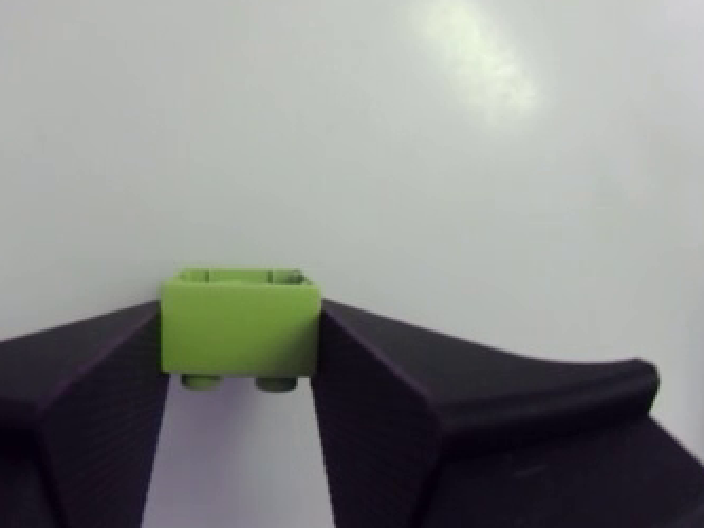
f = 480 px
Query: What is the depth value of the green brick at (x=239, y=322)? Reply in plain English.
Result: The green brick at (x=239, y=322) has a depth from the camera of 0.095 metres.
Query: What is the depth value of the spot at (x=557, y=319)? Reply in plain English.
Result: The spot at (x=557, y=319) has a depth from the camera of 0.157 metres.
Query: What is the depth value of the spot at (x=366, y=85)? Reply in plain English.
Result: The spot at (x=366, y=85) has a depth from the camera of 0.138 metres.
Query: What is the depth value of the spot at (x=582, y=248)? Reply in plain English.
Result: The spot at (x=582, y=248) has a depth from the camera of 0.158 metres.
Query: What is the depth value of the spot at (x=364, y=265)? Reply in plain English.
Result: The spot at (x=364, y=265) has a depth from the camera of 0.141 metres.
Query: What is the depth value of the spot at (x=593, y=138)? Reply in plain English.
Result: The spot at (x=593, y=138) has a depth from the camera of 0.157 metres.
